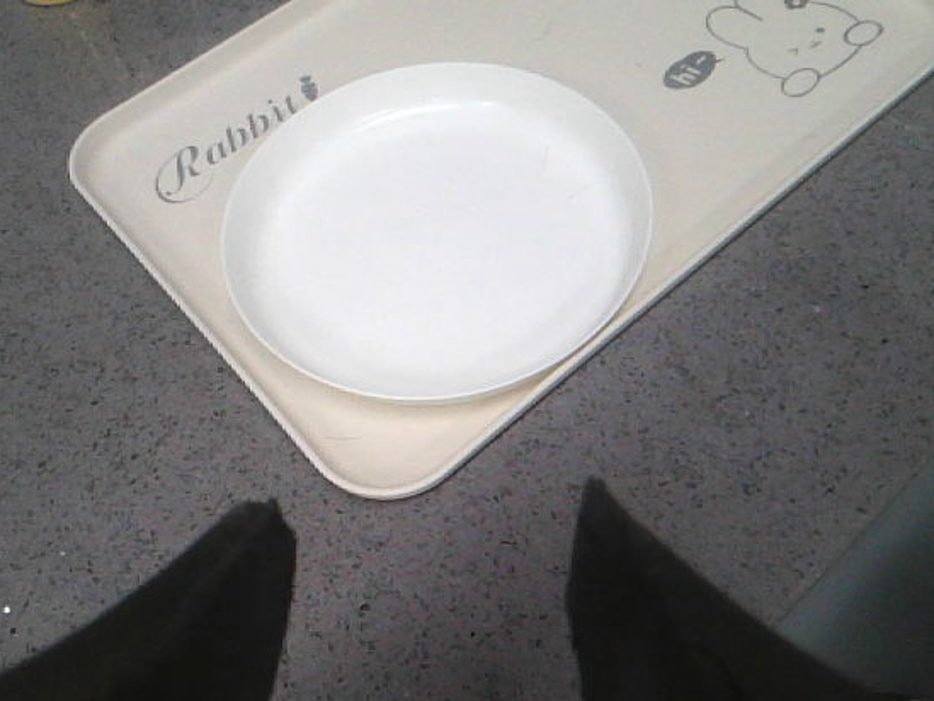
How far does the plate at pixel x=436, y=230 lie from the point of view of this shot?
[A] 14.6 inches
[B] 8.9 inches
[A] 14.6 inches
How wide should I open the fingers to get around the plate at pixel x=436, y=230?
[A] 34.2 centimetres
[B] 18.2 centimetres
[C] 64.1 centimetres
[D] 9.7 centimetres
[B] 18.2 centimetres
